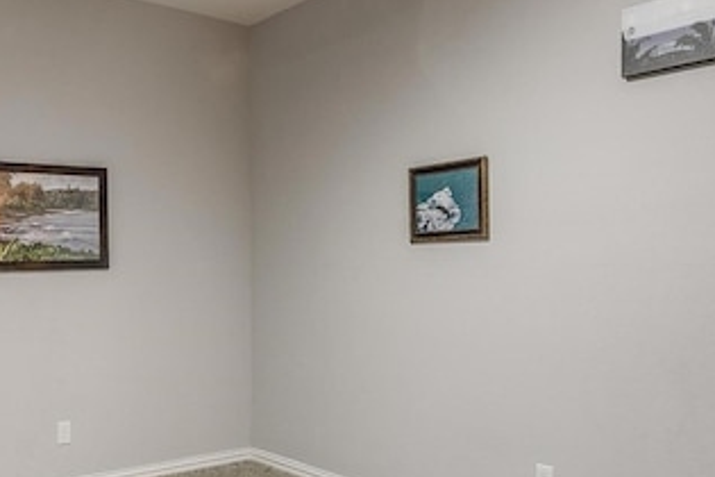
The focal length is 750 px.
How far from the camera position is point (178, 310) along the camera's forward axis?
167 inches

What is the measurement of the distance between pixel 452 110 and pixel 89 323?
2120mm

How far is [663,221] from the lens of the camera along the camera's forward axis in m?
2.91

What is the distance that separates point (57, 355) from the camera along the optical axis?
12.1 feet

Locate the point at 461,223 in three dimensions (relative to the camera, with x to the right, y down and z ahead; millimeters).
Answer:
(441, -60, 3497)

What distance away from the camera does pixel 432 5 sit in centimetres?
367

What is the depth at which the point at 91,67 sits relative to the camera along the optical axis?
3.91 metres

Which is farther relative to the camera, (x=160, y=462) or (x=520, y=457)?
(x=160, y=462)

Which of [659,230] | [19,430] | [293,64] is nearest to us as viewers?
[659,230]

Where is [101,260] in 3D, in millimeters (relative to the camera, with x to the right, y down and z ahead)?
(-1377, 113, 3883)

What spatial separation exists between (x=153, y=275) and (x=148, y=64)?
3.92 feet

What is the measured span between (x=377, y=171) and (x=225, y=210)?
1.09 m

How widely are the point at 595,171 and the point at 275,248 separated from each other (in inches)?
77.1

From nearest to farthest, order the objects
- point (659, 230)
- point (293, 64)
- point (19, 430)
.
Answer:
point (659, 230)
point (19, 430)
point (293, 64)

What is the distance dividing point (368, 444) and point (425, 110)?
1677mm

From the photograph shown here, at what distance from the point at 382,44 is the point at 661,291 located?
5.85 ft

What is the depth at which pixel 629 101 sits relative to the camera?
9.90 ft

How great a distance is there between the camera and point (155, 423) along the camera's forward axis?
162 inches

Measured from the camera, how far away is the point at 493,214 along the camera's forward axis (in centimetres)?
340

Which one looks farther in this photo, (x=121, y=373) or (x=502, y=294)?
(x=121, y=373)

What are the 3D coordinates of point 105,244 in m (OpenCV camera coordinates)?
(-1.36, 0.03, 3.90)

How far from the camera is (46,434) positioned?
363 cm
